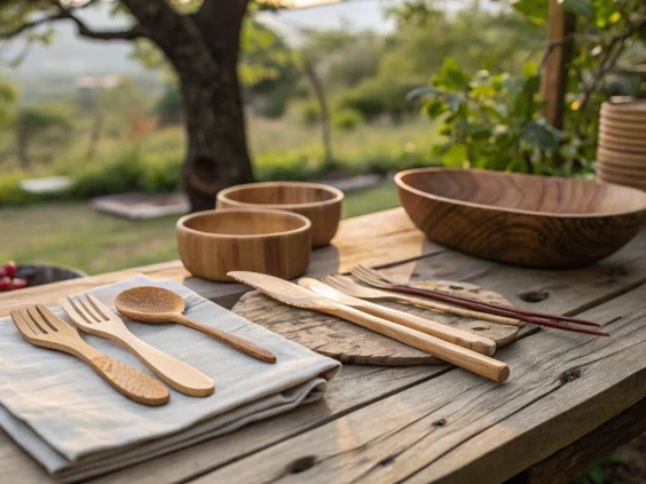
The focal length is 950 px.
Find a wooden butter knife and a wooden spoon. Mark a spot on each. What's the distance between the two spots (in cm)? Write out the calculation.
Wooden butter knife: at (373, 324), depth: about 76.0 cm
Wooden spoon: at (175, 312), depth: about 75.9 cm
Offset across the image: about 15.8 cm
Depth offset = 76.0 - 75.9 = 0.1 cm
Distance = sqrt(offset across the image^2 + depth offset^2) = sqrt(15.8^2 + 0.1^2) = 15.8 cm
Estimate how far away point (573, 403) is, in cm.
68.1
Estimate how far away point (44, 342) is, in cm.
70.3
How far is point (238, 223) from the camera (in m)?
0.995
